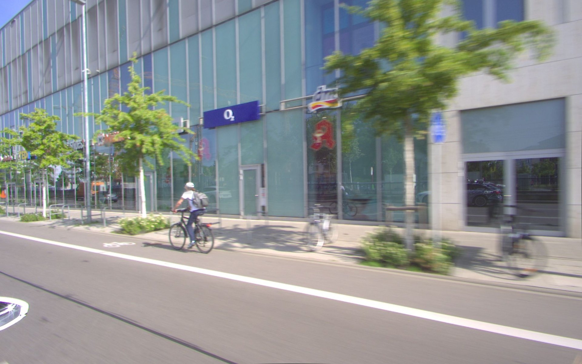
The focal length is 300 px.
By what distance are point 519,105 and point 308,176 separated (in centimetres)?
712

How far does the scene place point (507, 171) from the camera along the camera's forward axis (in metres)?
8.47

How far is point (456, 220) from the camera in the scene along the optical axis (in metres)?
9.12

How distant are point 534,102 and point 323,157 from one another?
61.3 m

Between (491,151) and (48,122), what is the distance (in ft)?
71.3

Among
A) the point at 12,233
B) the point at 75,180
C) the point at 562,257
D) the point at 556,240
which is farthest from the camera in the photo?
the point at 75,180

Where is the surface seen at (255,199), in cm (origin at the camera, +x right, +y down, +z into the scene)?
(-163, 52, 1358)

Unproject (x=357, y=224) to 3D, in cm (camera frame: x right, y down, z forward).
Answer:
(243, 132, 1095)

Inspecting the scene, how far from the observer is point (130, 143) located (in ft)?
36.7

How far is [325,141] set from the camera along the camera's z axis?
68.2 m

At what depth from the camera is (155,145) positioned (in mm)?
10652

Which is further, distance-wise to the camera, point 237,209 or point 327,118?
point 237,209

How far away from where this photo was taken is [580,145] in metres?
7.59

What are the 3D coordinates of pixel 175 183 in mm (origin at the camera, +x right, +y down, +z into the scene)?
(-6298, -238, 16234)

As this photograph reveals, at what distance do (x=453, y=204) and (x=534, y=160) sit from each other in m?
2.27

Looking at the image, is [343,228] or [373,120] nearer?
[373,120]

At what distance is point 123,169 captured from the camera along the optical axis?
12.6 meters

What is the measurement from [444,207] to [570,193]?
9.67 ft

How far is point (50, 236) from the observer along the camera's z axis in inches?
421

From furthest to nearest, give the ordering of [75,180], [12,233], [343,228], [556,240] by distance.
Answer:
1. [75,180]
2. [12,233]
3. [343,228]
4. [556,240]

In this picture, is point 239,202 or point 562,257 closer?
point 562,257

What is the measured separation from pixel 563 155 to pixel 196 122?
14575 mm

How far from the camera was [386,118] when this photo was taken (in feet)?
25.3
